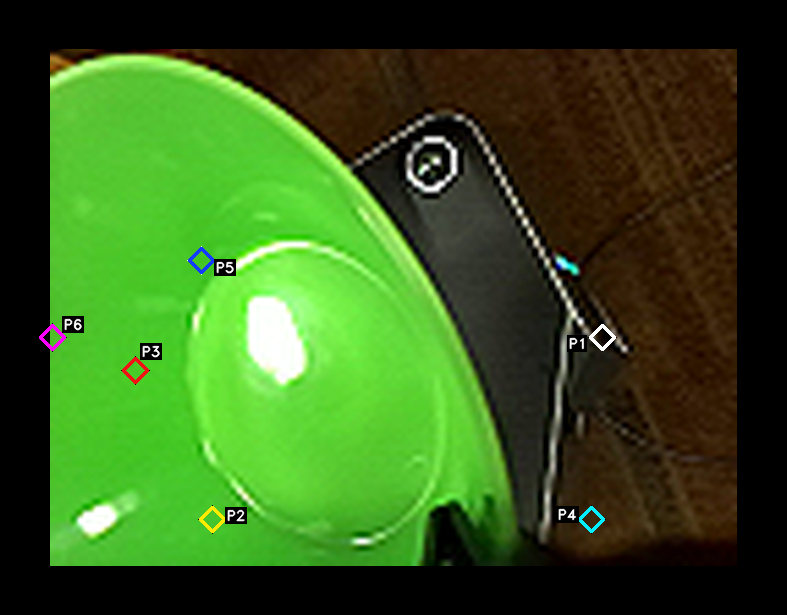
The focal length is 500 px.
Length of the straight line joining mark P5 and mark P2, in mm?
94mm
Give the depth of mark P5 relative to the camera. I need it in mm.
178mm
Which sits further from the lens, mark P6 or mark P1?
mark P1
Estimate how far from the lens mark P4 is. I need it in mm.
776mm
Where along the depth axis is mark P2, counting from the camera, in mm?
180mm
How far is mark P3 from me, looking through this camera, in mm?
182mm
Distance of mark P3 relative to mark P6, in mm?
28mm
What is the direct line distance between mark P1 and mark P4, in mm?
439mm
